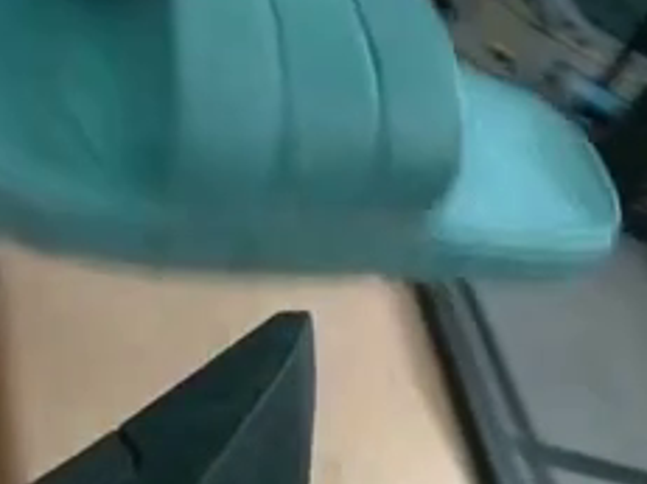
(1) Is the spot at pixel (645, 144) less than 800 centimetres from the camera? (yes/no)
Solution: yes
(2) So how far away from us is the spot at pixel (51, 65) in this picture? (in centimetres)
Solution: roughly 19.0 centimetres
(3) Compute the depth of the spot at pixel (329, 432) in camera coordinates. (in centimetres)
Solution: roughly 39.2 centimetres
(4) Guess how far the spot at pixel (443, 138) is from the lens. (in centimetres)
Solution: roughly 20.2 centimetres
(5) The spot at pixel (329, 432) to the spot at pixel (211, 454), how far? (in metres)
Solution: roughly 0.325 metres
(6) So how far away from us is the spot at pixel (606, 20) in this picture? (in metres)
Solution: roughly 4.809 metres
